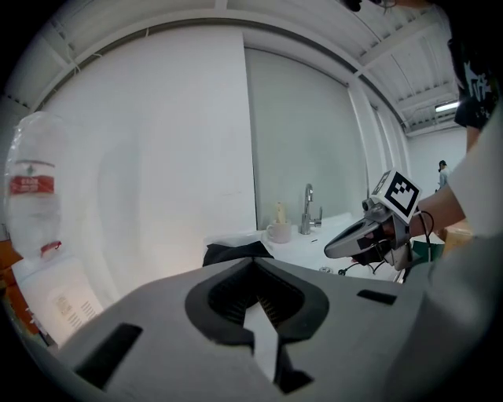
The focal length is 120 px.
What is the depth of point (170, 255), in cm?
45.7
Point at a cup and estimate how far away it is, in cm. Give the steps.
Position in the image: (278, 232)
Opposite edges: (266, 232), (291, 232)
Span in the image = 291 - 266 = 25 px
Physical span ≈ 10.9 cm
Distance = focal length × physical span / span in the image = 120 × 10.9 / 25 = 52.3 cm
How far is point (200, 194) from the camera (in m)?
0.49
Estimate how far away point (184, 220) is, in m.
0.48
